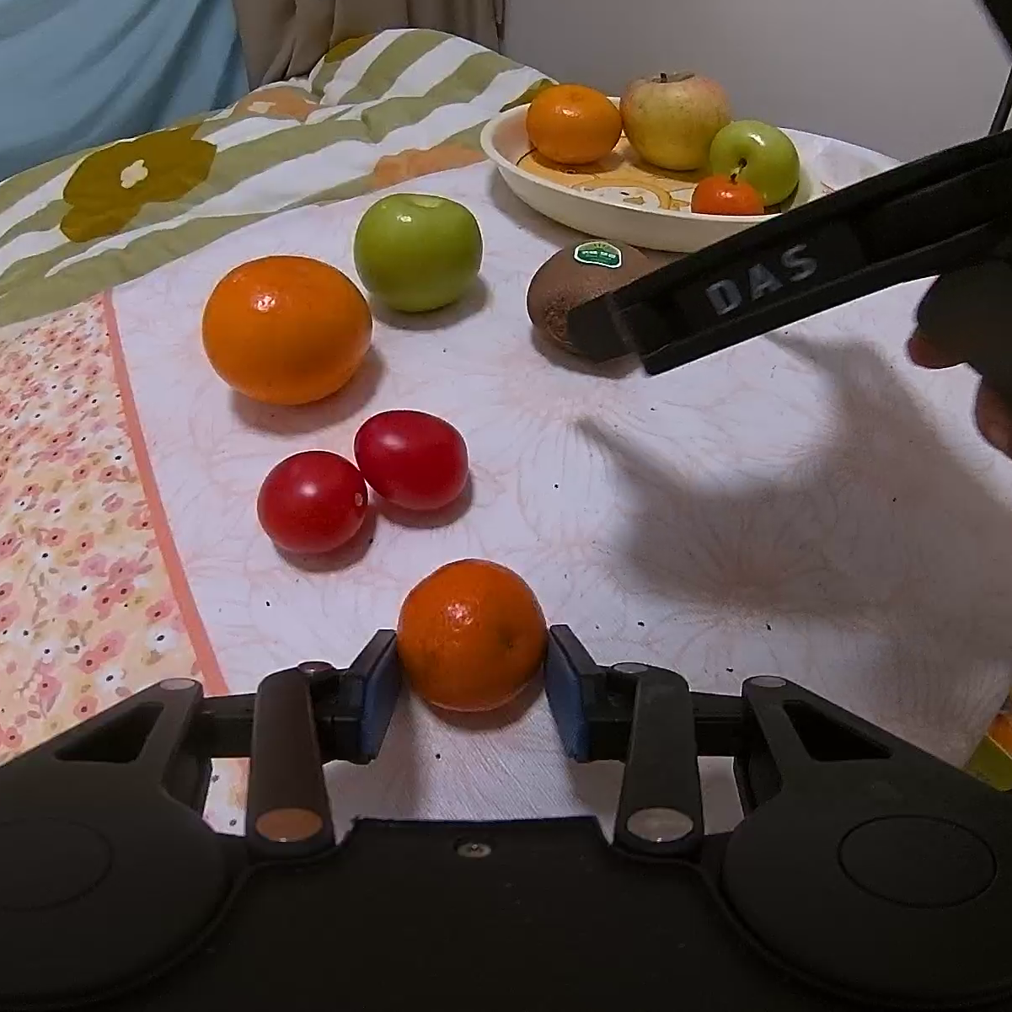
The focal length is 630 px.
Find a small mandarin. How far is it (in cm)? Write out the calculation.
Location: (473, 634)
Edges: (441, 566), (501, 708)
Size in pixels = sqrt((501 - 441)^2 + (708 - 566)^2) = 154 px
Real size ≈ 3.5 cm
Distance = focal length * real size / size in pixels = 630 * 3.5 / 154 = 14.3 cm
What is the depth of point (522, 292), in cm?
27.0
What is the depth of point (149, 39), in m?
0.976
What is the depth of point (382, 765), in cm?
15.0
